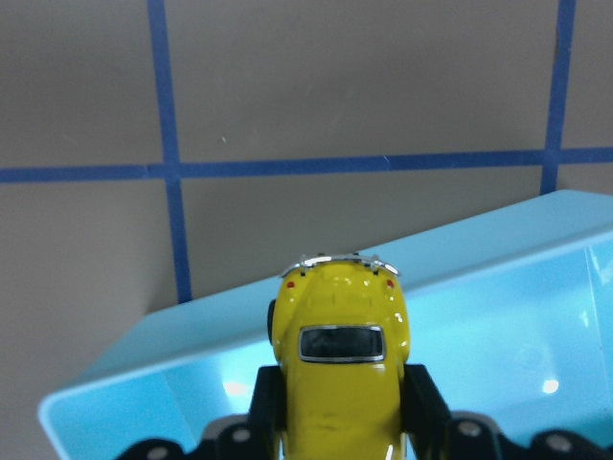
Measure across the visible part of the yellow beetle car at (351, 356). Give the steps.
True size ≈ 4.5 cm
Opposite edges: (276, 356), (407, 356)
Size in the image = 407 - 276 = 131 px
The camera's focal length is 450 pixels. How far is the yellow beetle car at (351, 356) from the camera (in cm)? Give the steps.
Depth = focal length × true size / size in the image = 450 × 4.5 / 131 = 15.5 cm
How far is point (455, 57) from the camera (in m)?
0.266
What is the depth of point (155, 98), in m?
0.276
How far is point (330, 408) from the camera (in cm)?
13.8
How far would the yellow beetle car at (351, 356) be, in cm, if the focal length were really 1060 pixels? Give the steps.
Depth = focal length × true size / size in the image = 1060 × 4.5 / 131 = 36.4 cm
